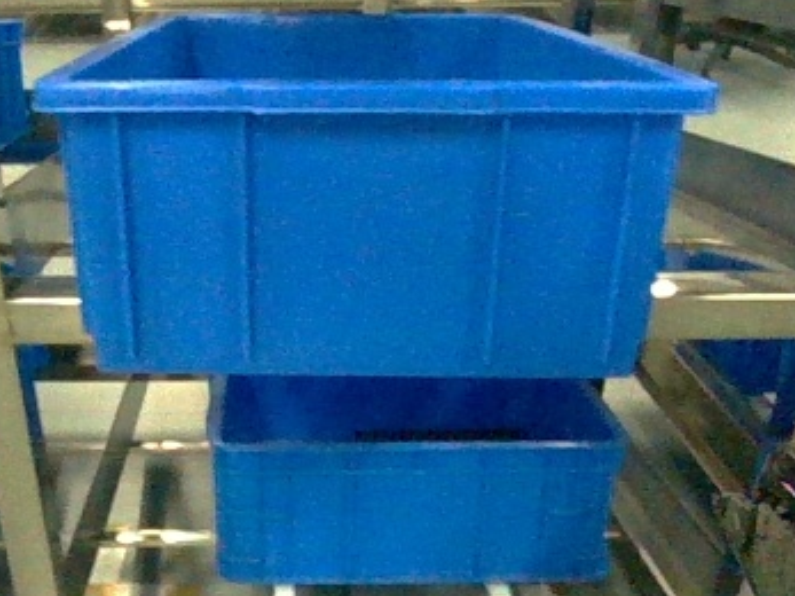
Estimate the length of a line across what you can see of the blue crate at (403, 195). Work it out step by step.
Physical span: about 32.3 cm
Edge pixels: (70, 190), (668, 199)
Apparent span = sqrt((668 - 70)^2 + (199 - 190)^2) = 598 px
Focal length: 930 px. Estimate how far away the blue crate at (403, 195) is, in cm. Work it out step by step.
Depth = focal length * physical span / apparent span = 930 * 32.3 / 598 = 50.2 cm
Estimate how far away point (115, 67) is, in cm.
62.2
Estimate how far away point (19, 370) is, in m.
0.713
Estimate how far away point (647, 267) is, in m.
0.514
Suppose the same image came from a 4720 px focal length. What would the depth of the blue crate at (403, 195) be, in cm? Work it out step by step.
Depth = focal length * physical span / apparent span = 4720 * 32.3 / 598 = 254.9 cm
